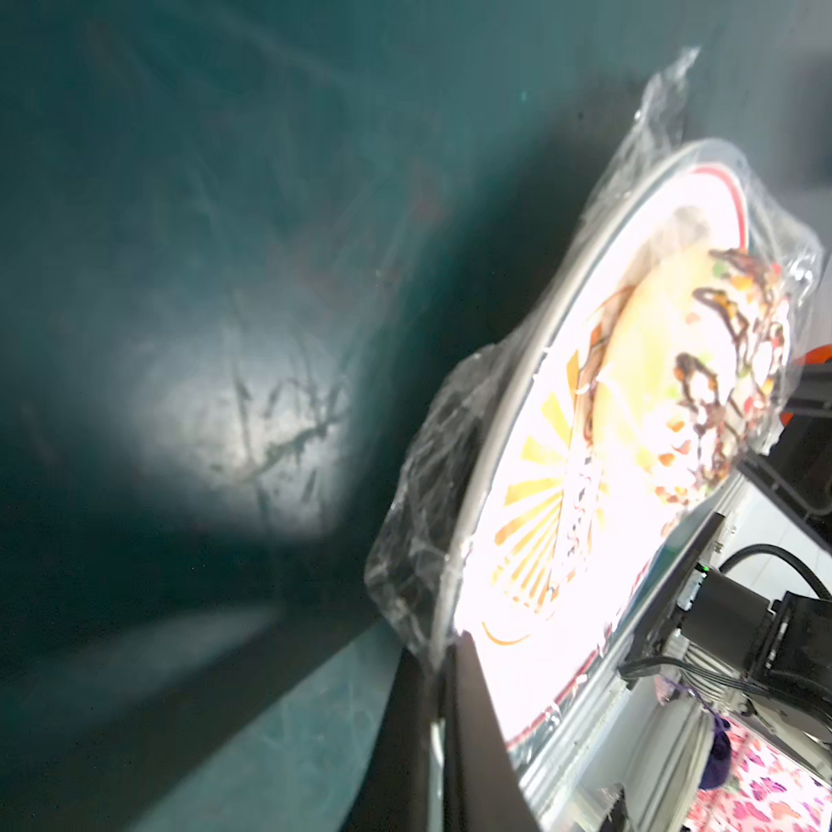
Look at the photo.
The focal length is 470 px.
In this image, how far are the gripper's fingertips from the plastic wrap at column 583, row 431? A rough figure will do. Answer: 59 millimeters.
